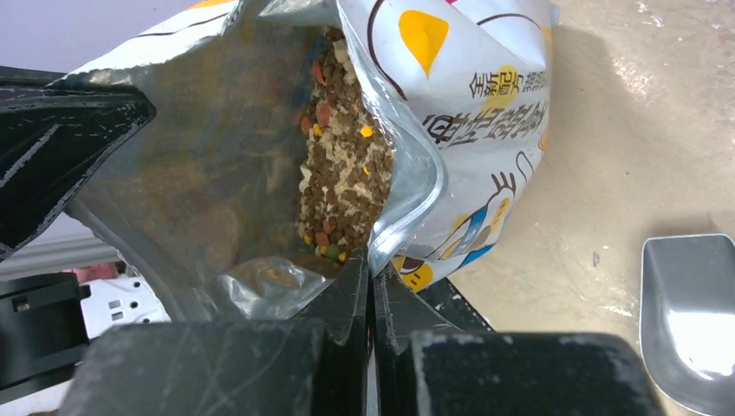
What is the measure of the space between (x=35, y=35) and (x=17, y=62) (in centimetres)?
3.5

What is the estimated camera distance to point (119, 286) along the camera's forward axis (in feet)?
1.127

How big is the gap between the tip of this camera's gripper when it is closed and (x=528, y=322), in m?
0.326

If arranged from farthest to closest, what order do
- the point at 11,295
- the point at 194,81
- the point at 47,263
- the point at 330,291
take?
the point at 47,263 → the point at 11,295 → the point at 194,81 → the point at 330,291

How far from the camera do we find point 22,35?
0.378 m

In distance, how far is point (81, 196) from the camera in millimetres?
163

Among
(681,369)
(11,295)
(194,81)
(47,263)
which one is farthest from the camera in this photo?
(47,263)

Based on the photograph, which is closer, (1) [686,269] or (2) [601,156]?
(1) [686,269]

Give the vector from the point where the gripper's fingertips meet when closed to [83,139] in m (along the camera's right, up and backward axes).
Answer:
(-0.115, 0.056, -0.001)

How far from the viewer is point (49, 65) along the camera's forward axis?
408 mm

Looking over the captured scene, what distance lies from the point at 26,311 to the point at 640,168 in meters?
0.527

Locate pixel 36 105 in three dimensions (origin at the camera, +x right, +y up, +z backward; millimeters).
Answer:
(-119, 38, -131)

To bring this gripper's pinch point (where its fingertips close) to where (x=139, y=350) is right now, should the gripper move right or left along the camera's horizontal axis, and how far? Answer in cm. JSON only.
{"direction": "left", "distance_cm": 1.9}

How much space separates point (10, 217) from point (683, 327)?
1.483ft

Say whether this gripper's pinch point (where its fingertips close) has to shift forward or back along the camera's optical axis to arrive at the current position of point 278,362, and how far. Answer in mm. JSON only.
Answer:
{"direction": "back", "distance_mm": 116}

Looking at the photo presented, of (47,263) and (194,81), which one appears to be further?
(47,263)

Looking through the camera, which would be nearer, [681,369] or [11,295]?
[11,295]

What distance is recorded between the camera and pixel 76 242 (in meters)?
0.595

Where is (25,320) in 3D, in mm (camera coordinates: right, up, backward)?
(-279, -85, -297)

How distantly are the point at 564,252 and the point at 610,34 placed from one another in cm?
20.4

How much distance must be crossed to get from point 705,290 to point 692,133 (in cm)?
12.7

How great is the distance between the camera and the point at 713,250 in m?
0.284

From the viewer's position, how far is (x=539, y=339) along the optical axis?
0.033 metres

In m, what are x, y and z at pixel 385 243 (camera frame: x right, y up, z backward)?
(0.003, -0.010, -0.118)

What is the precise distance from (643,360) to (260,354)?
15.17 inches

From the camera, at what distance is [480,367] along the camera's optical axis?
0.032m

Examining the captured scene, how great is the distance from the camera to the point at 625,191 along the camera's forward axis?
1.103ft
